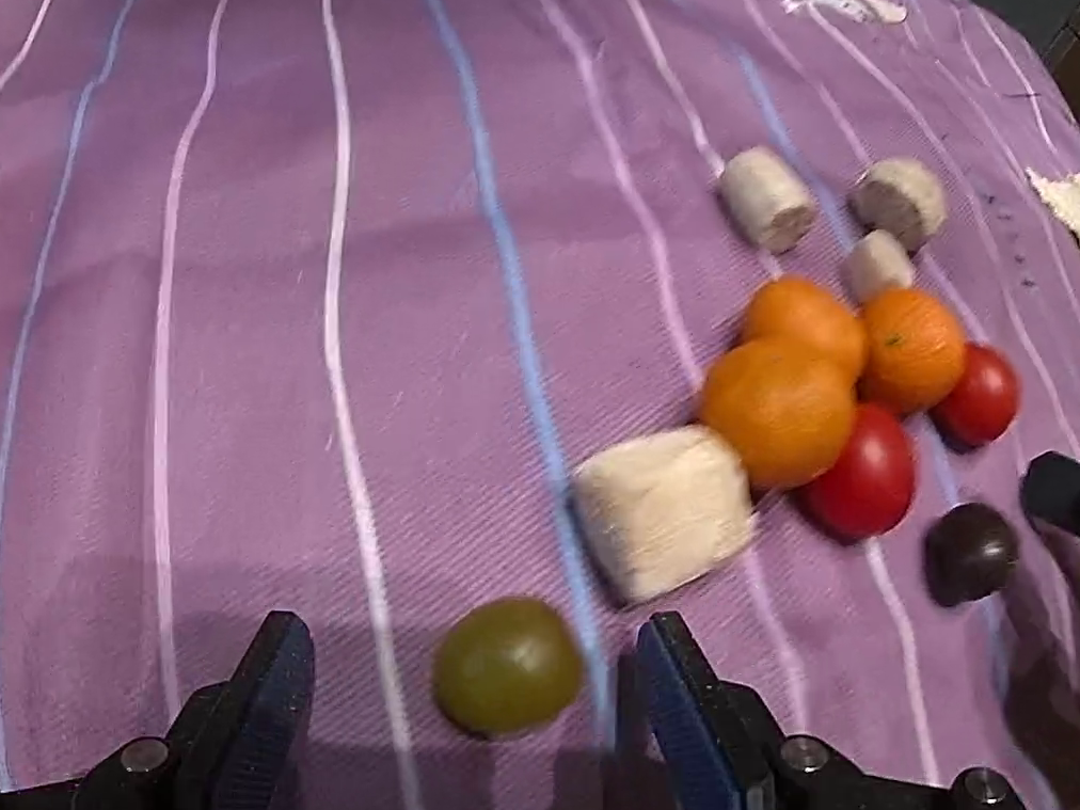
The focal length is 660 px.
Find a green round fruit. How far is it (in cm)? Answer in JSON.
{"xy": [506, 666], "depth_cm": 10.9}
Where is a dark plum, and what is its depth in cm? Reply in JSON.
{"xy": [972, 552], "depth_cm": 13.6}
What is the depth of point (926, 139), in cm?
21.9
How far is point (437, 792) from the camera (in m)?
0.116
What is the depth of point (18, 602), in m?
0.115
